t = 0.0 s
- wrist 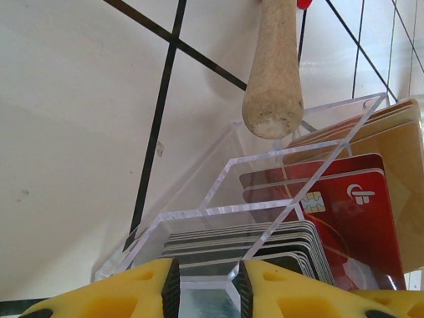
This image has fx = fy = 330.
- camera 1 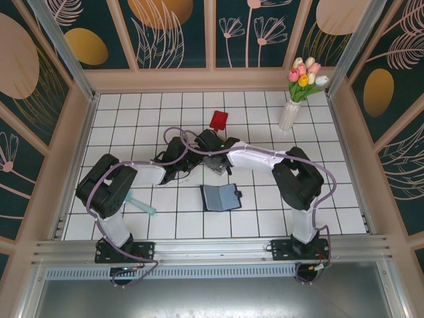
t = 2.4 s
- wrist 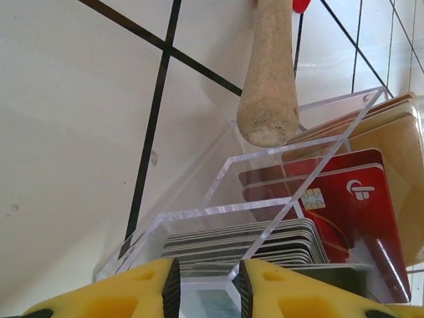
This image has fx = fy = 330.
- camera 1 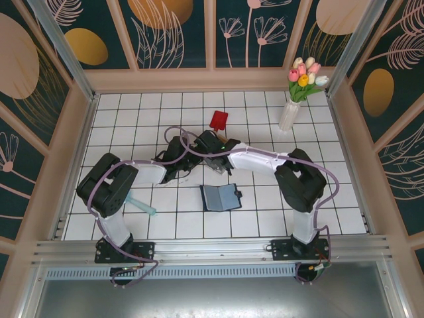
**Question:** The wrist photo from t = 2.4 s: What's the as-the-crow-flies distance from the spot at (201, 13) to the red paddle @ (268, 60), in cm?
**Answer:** 4

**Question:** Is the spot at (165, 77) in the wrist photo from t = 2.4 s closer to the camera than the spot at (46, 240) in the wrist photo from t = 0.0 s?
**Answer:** no

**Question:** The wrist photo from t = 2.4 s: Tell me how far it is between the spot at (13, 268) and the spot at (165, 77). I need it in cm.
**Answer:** 8

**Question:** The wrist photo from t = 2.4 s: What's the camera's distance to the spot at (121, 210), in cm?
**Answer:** 12

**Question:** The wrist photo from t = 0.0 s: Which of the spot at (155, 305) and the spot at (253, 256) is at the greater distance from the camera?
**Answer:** spot at (253, 256)

